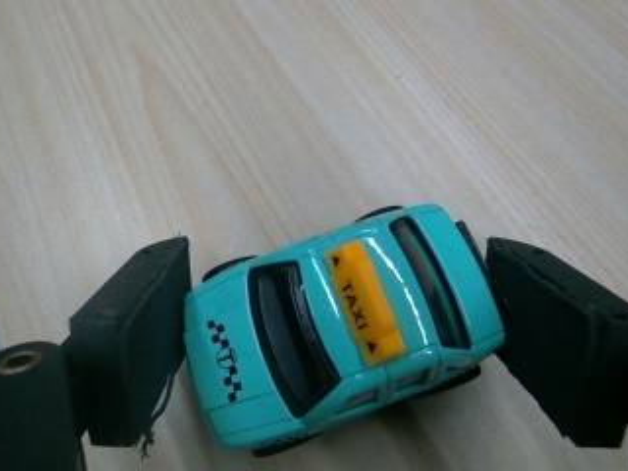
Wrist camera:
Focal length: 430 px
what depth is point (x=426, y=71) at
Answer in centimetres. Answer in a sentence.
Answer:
The distance between the lens and point (x=426, y=71) is 14.3 centimetres.
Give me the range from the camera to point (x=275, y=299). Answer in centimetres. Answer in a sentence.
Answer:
Seen from the camera, point (x=275, y=299) lies at a depth of 7.1 centimetres.
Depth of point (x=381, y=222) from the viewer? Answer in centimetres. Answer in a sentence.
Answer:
Point (x=381, y=222) sits 7.4 centimetres from the camera.
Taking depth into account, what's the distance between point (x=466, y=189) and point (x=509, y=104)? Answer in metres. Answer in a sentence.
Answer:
The actual distance between point (x=466, y=189) and point (x=509, y=104) is close to 0.036 metres.
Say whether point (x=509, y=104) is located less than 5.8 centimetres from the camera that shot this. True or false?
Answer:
False
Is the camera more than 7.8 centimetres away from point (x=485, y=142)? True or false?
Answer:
True
